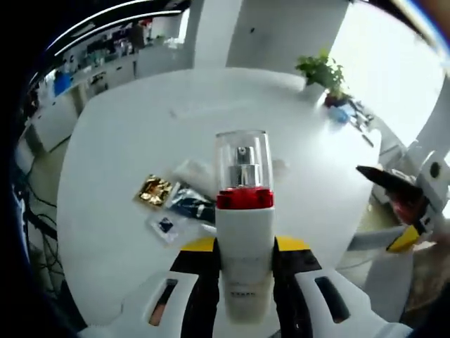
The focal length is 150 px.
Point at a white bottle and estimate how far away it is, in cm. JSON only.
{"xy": [244, 210], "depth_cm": 8.6}
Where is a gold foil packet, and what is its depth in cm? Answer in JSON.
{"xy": [155, 190], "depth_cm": 25.7}
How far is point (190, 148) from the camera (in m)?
0.34
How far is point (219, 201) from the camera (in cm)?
9.1
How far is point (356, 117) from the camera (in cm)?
85.5
